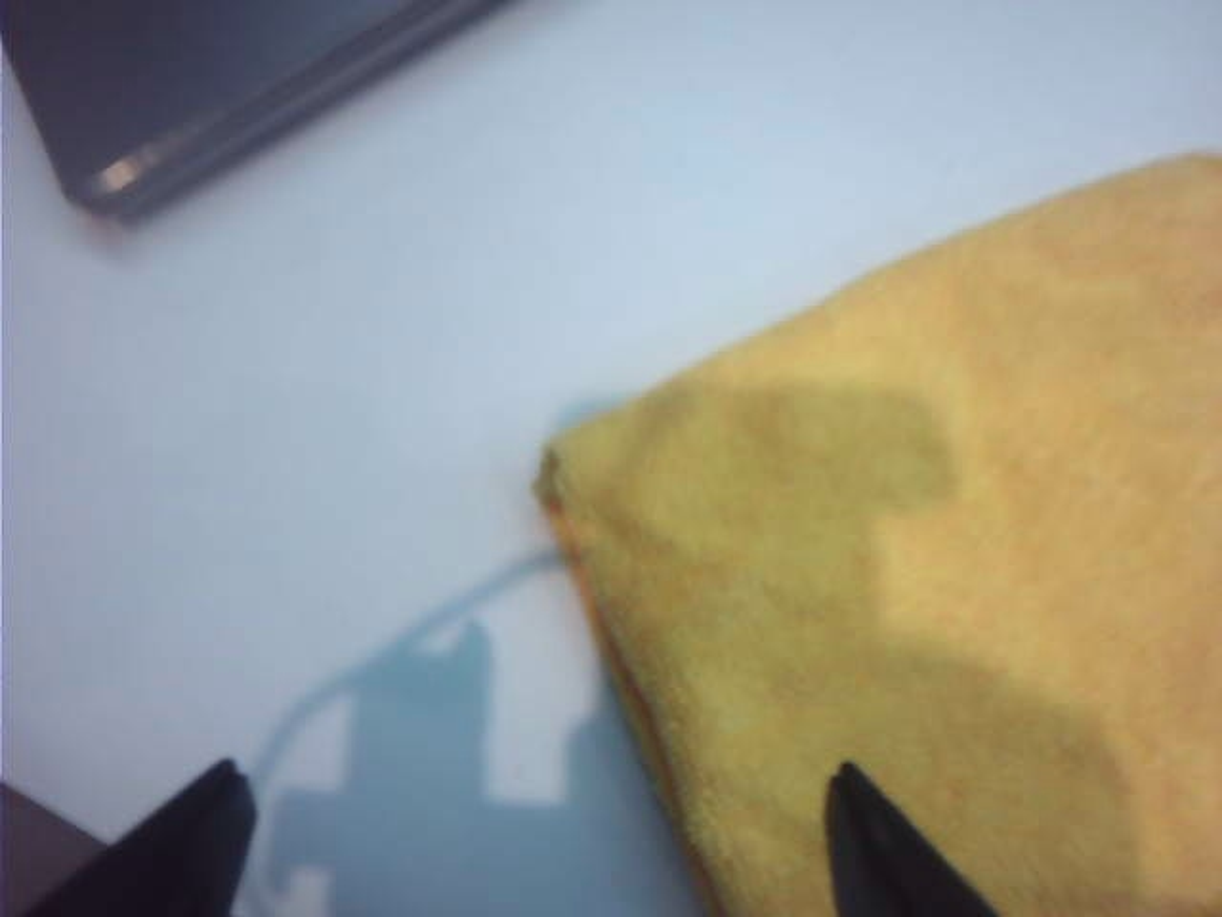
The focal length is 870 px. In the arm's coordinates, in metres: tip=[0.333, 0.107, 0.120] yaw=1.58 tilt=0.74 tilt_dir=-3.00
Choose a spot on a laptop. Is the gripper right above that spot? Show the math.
Laptop: pixel (149, 94)
Going straight down, the gripper lands at: (635, 708)
Offset right in the picture ≈ -0.122 m
Offset up in the picture ≈ 0.143 m
Picture right, in the arm's axes = (cos(yaw), sin(yaw)) = (cos(1.58), sin(1.58)) = (-0.009, 1.000)
Picture up, in the arm's axes = (-sin(yaw), cos(yaw)) = (-1.000, -0.009)
Move = offset right × picture right + offset up × picture up = -0.122 × (-0.009, 1.000) + 0.143 × (-1.000, -0.009) = (-0.142, -0.123) m
New position = tip + move = (0.333, 0.107) + (-0.142, -0.123) = (0.191, -0.016) m
Distance to move = √((-0.142)² + (-0.123)²) = 0.188 m
Lined up (within 0.02 m)? 0.188 ≥ 0.02, so no
